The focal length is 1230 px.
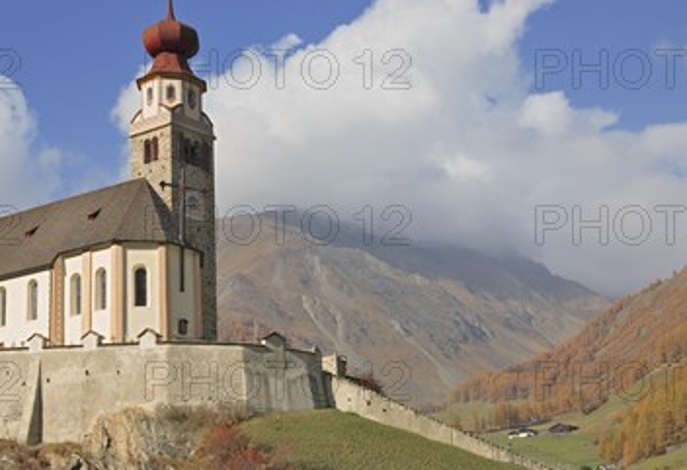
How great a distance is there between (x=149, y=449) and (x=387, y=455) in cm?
1449

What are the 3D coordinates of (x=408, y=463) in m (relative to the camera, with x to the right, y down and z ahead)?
(3.86, 13.51, 72.06)

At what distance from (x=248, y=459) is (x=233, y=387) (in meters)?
9.65

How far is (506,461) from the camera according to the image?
78.6 m

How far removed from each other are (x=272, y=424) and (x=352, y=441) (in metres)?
5.36

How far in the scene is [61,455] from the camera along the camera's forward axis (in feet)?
246

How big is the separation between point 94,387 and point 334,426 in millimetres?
15714

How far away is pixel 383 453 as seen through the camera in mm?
73065

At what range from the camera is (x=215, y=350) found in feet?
259

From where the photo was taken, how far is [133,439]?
2930 inches

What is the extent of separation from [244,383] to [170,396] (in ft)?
15.9

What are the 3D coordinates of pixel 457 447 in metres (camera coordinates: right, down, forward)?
(7.43, 13.86, 79.38)

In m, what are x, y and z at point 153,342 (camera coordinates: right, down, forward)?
(-12.25, 6.93, 78.69)

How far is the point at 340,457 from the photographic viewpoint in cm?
7173

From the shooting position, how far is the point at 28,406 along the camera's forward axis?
260ft

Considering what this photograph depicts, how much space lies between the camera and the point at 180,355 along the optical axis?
7841cm

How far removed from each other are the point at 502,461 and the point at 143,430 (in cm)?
2286

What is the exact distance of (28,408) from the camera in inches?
3113
